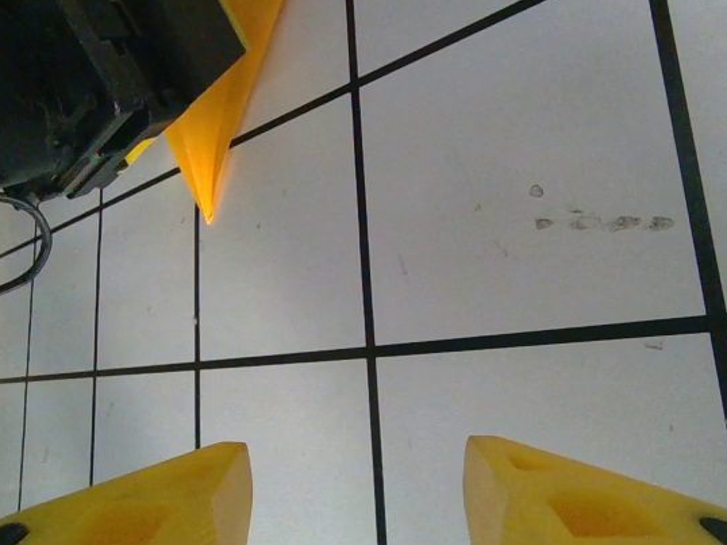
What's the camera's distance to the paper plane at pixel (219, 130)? That's 23.7 centimetres.
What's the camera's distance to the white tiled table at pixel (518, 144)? That's 15.9 centimetres.
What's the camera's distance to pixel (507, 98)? That's 16.3 centimetres.
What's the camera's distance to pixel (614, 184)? That's 14.2 centimetres.
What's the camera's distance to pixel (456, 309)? That's 16.6 centimetres.
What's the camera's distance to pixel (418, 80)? That's 18.4 centimetres.
